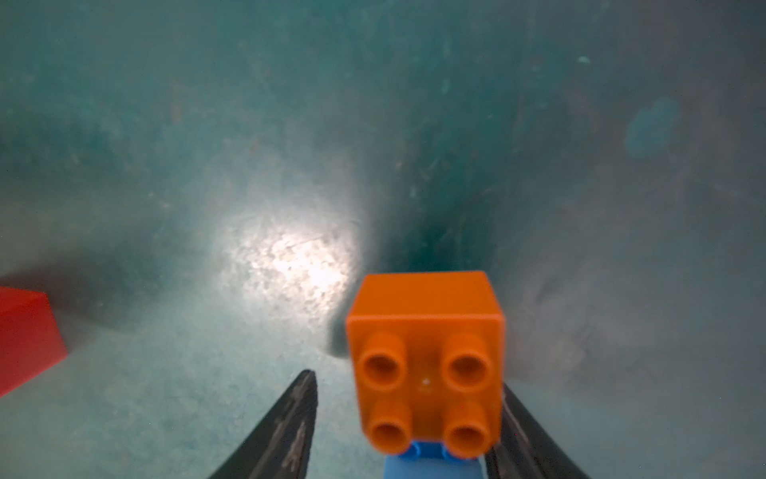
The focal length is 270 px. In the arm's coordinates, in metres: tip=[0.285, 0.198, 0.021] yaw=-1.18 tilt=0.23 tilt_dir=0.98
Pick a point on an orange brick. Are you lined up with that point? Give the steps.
Orange brick: at (424, 321)
Where the gripper would land: (391, 361)
Gap right in the image: about 0.012 m
Gap up in the image: about 0.044 m
Image right, in the arm's axes = (cos(yaw), sin(yaw)) = (cos(-1.18), sin(-1.18)) = (0.381, -0.925)
Image up, in the arm's axes = (-sin(yaw), cos(yaw)) = (0.925, 0.381)
Move = gap right * image right + gap up * image up = 0.012 * (0.381, -0.925) + 0.044 * (0.925, 0.381) = (0.045, 0.006) m
Goal = tip + move = (0.285, 0.198) + (0.045, 0.006) = (0.330, 0.204) m
Length of the move = sqrt(0.045^2 + 0.006^2) = 0.045 m
Lined up (within 0.02 m)? 0.045 >= 0.02, so no
